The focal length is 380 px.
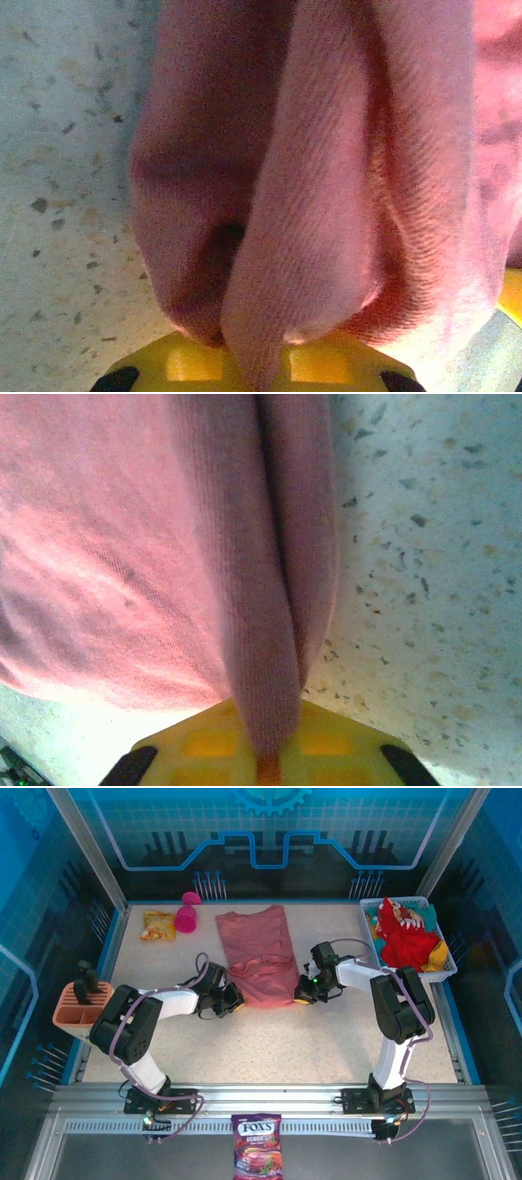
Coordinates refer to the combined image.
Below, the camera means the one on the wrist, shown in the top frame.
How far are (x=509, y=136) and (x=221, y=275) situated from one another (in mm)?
108

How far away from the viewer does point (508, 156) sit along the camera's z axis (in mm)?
126

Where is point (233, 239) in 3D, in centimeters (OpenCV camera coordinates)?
(-0.6, 0.9, 7.7)

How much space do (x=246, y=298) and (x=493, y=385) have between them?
1.545 ft

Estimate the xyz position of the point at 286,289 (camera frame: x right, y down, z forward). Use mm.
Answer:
(4, 16, 67)

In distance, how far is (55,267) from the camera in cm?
6.5

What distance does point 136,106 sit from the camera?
0.065 metres

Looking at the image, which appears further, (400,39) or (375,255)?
(375,255)

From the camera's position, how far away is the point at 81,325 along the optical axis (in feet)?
0.237

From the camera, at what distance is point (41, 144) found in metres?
0.057

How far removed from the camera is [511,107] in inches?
4.69

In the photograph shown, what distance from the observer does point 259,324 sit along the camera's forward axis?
68 mm

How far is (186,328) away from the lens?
7.5cm

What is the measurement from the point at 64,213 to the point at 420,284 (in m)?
0.076

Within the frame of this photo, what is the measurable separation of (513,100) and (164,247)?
115mm

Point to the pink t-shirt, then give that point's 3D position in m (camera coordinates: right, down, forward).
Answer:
(321, 202), at (0.010, 0.001, 0.065)
